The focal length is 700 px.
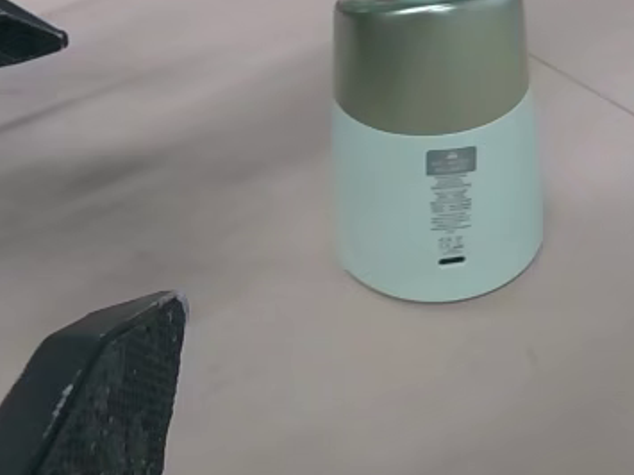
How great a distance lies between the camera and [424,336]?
0.773 feet

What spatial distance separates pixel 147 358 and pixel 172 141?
0.871 ft

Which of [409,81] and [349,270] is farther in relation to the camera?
[349,270]

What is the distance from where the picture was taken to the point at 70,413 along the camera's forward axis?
66mm

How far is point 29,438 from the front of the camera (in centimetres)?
6.3

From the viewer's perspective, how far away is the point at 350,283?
25.8cm

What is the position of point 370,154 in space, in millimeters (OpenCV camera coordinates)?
(17, -26, 225)

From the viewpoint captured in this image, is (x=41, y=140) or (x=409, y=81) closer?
(x=409, y=81)

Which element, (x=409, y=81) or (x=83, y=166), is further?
(x=83, y=166)

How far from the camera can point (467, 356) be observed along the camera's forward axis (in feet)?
0.74

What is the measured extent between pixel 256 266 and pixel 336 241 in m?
0.03

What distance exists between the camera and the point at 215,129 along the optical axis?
0.34 meters

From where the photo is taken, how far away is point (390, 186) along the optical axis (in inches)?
8.89

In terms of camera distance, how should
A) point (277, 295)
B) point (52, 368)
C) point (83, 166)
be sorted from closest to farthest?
point (52, 368), point (277, 295), point (83, 166)

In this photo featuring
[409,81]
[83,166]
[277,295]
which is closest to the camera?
[409,81]

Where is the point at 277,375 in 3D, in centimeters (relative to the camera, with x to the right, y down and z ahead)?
(-1.3, 4.6, 23.1)

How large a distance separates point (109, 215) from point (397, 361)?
0.15 meters

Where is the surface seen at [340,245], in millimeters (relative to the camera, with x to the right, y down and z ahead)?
(9, 3, 263)

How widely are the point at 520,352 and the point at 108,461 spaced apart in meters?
0.18

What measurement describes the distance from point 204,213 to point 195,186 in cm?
2.0

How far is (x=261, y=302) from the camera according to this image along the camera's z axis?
256 mm

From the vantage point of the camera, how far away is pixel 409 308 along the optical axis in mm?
245

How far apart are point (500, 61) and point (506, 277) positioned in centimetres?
7.7
